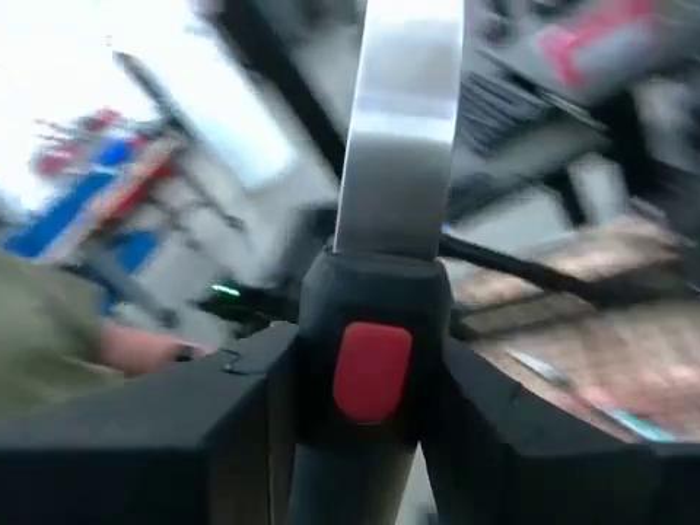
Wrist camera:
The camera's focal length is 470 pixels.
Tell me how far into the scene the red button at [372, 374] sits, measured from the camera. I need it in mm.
83 mm.
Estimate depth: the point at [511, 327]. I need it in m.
0.711 m.
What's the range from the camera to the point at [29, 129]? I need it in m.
3.997 m.
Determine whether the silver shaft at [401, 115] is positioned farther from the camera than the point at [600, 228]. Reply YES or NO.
NO.
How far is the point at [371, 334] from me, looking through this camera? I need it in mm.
81 mm.
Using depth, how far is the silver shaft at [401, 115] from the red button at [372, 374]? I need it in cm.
4.9 cm.
